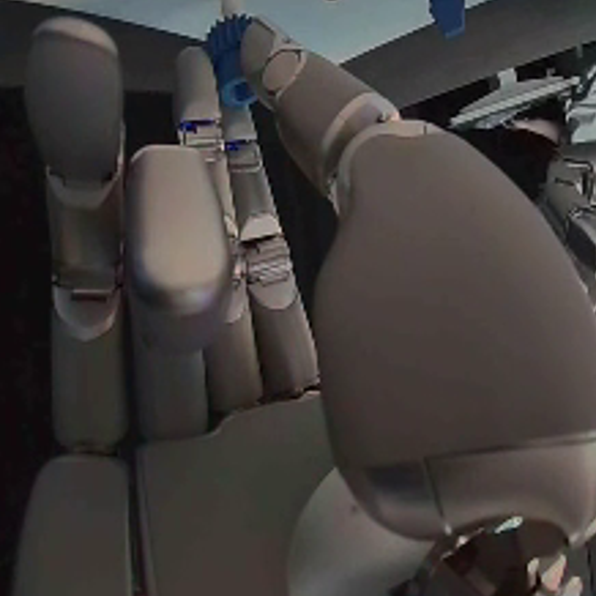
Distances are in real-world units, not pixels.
[request] Pixel column 302, row 6 is how far from pixel column 39, row 17? Use a full sentence.
[reply] As the crow flies, pixel column 39, row 17 to pixel column 302, row 6 is 12.1 centimetres.
[request] Which lies at a shorter distance from the camera: pixel column 550, row 77 or pixel column 39, row 17? Use a full sentence.
[reply] Of pixel column 550, row 77 and pixel column 39, row 17, the lower depth value goes to pixel column 39, row 17.
[request] At what distance from the camera does pixel column 9, row 12 appear? Use a full sentence.
[reply] The camera is separated from pixel column 9, row 12 by 9.0 centimetres.
[request] When you look at this picture and think about how far things are from the camera, which would you say is nearer, pixel column 526, row 91 or pixel column 129, row 69? Use a full sentence.
[reply] Of pixel column 526, row 91 and pixel column 129, row 69, the camera is closer to pixel column 129, row 69.
[request] How far is pixel column 9, row 12 located from pixel column 129, row 69? Use a full sentence.
[reply] The straight-line distance between pixel column 9, row 12 and pixel column 129, row 69 is 8.7 centimetres.
